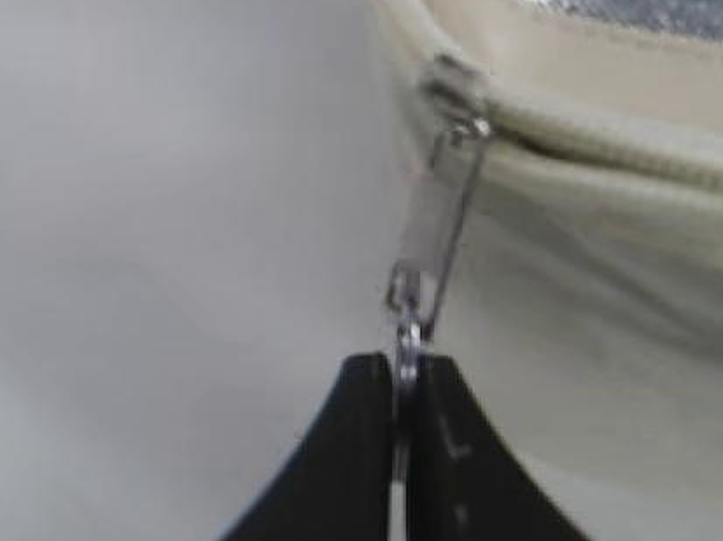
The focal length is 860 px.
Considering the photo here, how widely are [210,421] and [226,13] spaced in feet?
0.472

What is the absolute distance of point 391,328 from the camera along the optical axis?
0.752ft

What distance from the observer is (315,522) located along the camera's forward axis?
0.081 m

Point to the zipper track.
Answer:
[694,167]

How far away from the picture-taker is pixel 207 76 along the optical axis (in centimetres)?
27.9

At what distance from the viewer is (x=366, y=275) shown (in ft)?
0.776

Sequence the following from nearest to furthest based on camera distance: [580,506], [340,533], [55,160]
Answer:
[340,533] < [580,506] < [55,160]

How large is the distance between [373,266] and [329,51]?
0.082 metres

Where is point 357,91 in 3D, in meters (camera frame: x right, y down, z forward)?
(-0.001, -0.056, 0.268)

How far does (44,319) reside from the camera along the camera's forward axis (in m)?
0.244

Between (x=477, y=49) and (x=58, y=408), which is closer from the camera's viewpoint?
(x=477, y=49)

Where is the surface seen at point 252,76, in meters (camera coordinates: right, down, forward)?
(-0.035, -0.063, 0.276)

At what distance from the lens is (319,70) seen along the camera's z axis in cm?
27.4

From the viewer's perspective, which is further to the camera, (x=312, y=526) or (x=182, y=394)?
(x=182, y=394)

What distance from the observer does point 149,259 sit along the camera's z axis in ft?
0.815

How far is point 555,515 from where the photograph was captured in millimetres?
82

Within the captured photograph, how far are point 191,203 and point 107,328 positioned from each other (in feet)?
0.141

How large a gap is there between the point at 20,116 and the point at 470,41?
8.66 inches
